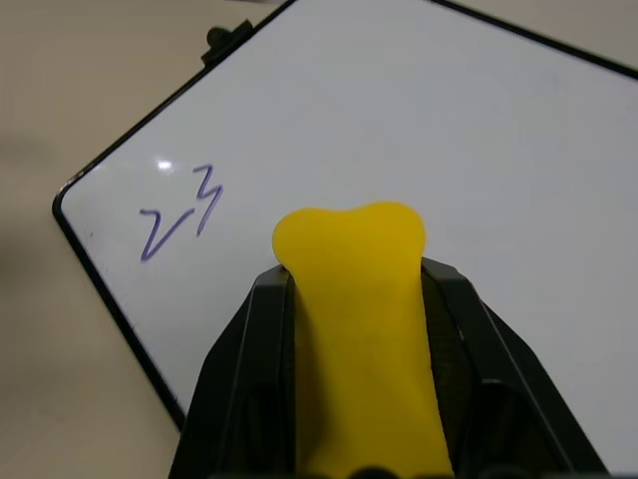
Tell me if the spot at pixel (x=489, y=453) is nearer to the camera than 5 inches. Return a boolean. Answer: true
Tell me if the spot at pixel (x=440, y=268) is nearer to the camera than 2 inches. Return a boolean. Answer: false
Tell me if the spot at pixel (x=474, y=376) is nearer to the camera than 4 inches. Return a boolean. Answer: true
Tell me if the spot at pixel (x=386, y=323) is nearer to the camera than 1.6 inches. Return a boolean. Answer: false
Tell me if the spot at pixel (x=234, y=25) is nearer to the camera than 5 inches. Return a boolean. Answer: false
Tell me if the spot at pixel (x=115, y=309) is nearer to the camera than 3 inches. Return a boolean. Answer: false
